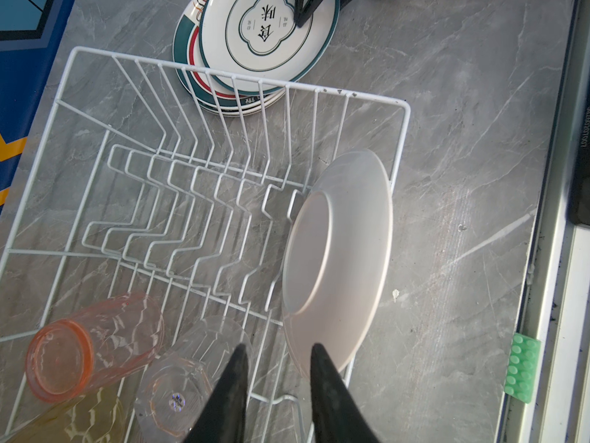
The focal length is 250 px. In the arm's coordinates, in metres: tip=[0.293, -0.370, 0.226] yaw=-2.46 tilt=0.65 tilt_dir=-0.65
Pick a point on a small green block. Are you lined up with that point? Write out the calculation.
Small green block: pixel (523, 368)
Where the gripper would land if lowered vertically: (298, 313)
Error right in the picture ≈ 0.216 m
Error up in the picture ≈ -0.068 m
Picture right, in the arm's axes = (cos(yaw), sin(yaw)) = (cos(-2.46), sin(-2.46)) = (-0.777, -0.630)
Picture up, in the arm's axes = (-sin(yaw), cos(yaw)) = (0.630, -0.777)
Move = error right · picture right + error up · picture up = 0.216 · (-0.777, -0.630) + (-0.068) · (0.630, -0.777) = (-0.211, -0.083) m
Goal = tip + move = (0.293, -0.370) + (-0.211, -0.083) = (0.082, -0.453) m
Length of the move = √((-0.211)² + (-0.083)²) = 0.227 m
Lined up (within 0.02 m)? 0.227 ≥ 0.02, so no
